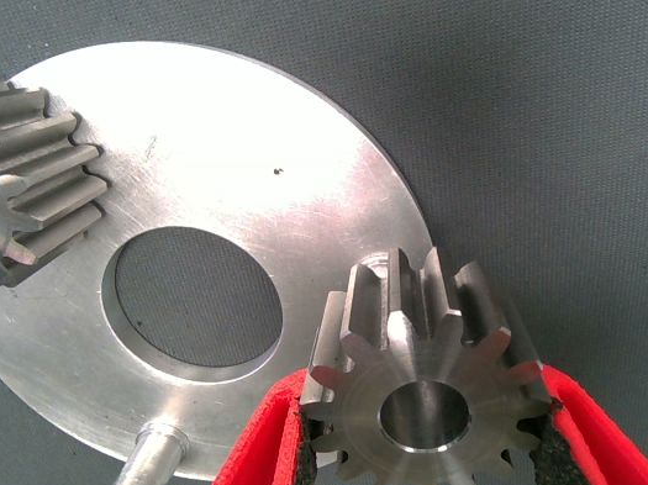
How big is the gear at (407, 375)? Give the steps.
Real span ≈ 4.3 cm
Edge pixels: (349, 283), (474, 481)
Apparent span = √((474 - 349)² + (481 - 283)²) = 234 px
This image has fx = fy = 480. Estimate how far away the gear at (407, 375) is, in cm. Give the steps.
Depth = focal length × real span / apparent span = 480 × 4.3 / 234 = 8.8 cm
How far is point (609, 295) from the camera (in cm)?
13.3
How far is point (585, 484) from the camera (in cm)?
6.8
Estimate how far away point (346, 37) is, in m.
0.10
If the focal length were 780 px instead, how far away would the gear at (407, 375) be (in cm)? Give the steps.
Depth = focal length × real span / apparent span = 780 × 4.3 / 234 = 14.3 cm
